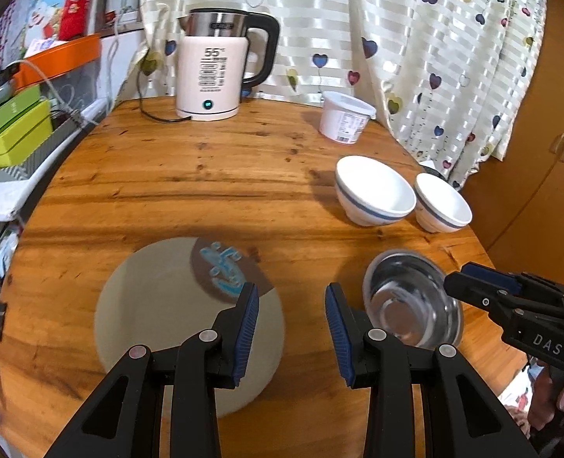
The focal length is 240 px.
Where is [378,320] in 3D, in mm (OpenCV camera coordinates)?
(95, 91, 213)

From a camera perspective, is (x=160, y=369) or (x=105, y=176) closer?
(x=160, y=369)

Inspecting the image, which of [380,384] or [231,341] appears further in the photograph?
[231,341]

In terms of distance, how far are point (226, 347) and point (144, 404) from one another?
0.120 feet

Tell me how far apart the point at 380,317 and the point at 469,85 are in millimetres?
952

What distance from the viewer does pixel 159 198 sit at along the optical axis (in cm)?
27.3

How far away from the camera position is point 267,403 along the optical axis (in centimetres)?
15.3

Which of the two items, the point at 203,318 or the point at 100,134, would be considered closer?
the point at 203,318

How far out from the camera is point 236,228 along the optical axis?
0.266m

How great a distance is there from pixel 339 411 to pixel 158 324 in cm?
16.7

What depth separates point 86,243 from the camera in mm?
206

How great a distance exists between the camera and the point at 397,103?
65.4 cm

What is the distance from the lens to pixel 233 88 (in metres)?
0.418

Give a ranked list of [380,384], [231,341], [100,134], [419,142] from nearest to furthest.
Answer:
[380,384]
[231,341]
[100,134]
[419,142]

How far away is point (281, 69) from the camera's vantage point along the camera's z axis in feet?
1.774

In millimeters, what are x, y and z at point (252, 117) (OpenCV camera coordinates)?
(-65, -242, 481)

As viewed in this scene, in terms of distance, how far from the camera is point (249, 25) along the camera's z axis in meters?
0.349

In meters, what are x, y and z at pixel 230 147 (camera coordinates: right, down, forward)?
(-0.086, -0.135, 0.377)

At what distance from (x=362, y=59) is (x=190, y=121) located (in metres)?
0.506

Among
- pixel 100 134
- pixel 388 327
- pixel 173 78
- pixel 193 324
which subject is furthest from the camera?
pixel 173 78

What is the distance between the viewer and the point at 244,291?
0.367ft

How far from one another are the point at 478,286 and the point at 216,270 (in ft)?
0.668

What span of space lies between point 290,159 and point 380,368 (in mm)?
364
